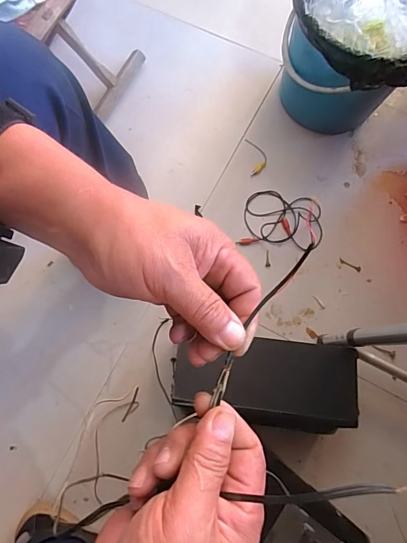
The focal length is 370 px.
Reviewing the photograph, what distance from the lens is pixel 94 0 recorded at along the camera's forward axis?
83.3cm

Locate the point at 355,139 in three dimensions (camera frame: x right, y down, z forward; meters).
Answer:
(0.327, -0.290, 0.815)

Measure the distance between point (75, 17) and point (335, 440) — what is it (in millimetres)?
1040

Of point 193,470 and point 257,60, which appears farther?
point 257,60

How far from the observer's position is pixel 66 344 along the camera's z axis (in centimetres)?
70.5

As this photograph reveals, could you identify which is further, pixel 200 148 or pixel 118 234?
pixel 200 148

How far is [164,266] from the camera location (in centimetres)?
20.9

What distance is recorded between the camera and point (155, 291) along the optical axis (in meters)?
0.21

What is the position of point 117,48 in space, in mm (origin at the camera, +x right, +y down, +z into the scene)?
(-207, -533, 845)

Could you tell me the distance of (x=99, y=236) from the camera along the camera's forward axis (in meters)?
0.21

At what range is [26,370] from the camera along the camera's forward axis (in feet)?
2.26

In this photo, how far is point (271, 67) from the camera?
0.82 meters

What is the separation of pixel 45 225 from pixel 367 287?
0.67 meters

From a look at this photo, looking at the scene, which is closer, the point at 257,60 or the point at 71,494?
the point at 71,494

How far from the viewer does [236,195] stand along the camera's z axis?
78.6cm

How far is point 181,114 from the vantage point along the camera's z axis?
32.09 inches

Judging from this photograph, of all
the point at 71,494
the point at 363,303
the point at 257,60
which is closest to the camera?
the point at 71,494

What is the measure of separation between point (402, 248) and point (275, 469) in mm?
481

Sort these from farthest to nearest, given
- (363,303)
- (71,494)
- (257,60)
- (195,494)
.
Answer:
1. (257,60)
2. (363,303)
3. (71,494)
4. (195,494)

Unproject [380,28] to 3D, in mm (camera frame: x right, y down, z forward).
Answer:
(298, -412, 623)

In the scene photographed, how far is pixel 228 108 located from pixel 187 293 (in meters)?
0.71

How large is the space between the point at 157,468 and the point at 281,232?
0.61 m

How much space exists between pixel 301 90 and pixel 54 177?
64.4 centimetres
